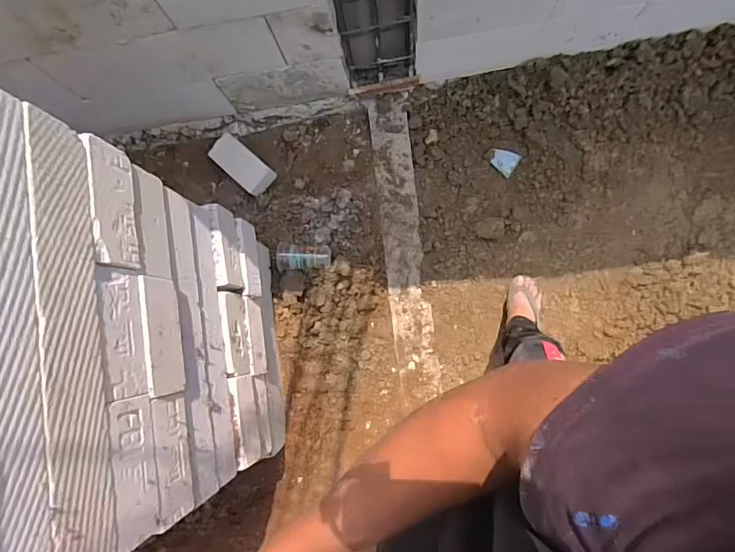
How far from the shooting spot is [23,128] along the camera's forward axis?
0.533 m

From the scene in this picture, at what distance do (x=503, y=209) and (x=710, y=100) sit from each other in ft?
2.039

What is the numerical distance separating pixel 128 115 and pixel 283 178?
489mm

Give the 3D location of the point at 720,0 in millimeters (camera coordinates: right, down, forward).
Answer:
(879, -685, 1109)

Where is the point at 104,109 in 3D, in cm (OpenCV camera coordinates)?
(-74.5, -47.0, 126.1)

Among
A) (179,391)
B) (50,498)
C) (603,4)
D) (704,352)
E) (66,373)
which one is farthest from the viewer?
(603,4)

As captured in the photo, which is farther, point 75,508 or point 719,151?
point 719,151

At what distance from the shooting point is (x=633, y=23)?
1.134m

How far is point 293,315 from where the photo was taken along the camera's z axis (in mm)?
1302

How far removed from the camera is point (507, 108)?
1291 millimetres

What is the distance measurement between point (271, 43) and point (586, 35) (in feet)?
2.636

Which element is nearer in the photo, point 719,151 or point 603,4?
point 603,4

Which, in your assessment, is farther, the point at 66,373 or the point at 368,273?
the point at 368,273

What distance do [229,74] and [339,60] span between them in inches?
11.37

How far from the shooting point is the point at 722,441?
0.151 meters

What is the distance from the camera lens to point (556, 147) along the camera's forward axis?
1.270 m

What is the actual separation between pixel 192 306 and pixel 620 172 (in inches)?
46.49

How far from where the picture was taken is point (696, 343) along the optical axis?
0.205 meters

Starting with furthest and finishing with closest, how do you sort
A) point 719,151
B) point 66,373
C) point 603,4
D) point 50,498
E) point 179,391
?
1. point 719,151
2. point 603,4
3. point 179,391
4. point 66,373
5. point 50,498

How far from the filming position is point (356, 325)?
1.276 metres

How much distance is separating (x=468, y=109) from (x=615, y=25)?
407mm

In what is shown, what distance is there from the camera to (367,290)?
4.329 feet

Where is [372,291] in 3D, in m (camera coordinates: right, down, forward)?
(0.014, 0.045, 1.323)
